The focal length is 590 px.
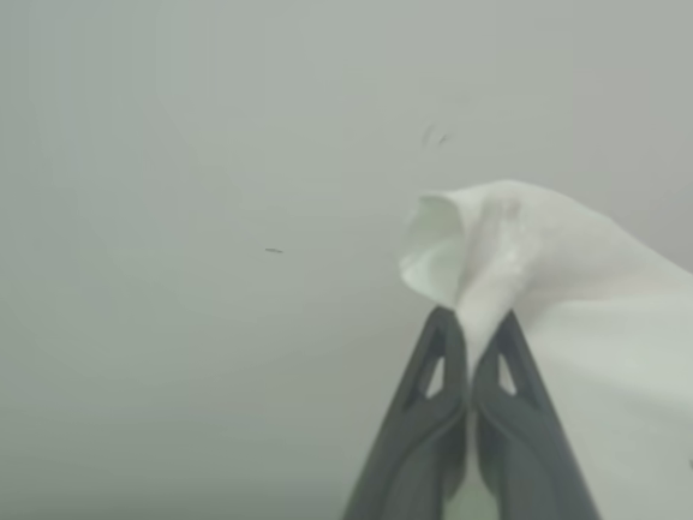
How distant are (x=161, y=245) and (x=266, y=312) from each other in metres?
0.086

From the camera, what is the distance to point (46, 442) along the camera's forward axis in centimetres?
51.2

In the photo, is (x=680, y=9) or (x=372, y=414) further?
(x=372, y=414)

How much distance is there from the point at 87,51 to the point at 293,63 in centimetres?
12.5

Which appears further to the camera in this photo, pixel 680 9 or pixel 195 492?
pixel 195 492

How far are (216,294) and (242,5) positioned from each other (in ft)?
0.670

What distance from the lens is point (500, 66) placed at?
1.227 ft

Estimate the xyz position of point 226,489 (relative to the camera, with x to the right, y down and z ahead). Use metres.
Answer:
(-0.096, 0.188, 0.512)

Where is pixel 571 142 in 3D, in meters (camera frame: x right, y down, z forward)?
(0.152, -0.082, 0.387)

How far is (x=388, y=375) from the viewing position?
1.588 ft

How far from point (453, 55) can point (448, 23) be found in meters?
0.019

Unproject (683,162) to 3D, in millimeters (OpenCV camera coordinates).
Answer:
(236, -71, 381)

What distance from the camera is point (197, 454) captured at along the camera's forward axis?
20.35 inches

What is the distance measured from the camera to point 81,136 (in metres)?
0.434

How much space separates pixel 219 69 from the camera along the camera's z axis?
1.320 feet

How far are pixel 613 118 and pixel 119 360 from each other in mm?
415

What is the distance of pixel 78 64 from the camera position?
0.414m

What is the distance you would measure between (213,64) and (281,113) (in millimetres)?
49

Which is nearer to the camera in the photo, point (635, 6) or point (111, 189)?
point (635, 6)

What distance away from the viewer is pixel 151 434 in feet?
1.702

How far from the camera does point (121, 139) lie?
16.99 inches
